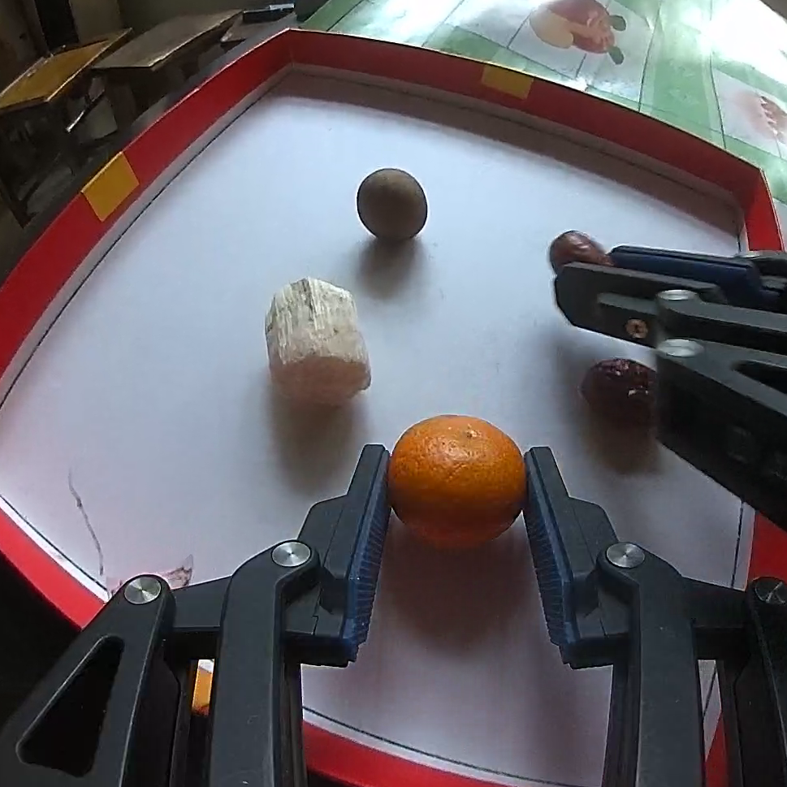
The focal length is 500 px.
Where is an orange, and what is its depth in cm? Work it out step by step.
Pixel: (456, 479)
Edges: (387, 482), (525, 482)
Size in the image = 525 - 387 = 138 px
Physical size ≈ 3.1 cm
Distance = focal length · physical size / size in the image = 500 · 3.1 / 138 = 11.2 cm
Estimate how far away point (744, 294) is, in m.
0.118
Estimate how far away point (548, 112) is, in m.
0.225
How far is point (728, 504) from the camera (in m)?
0.136
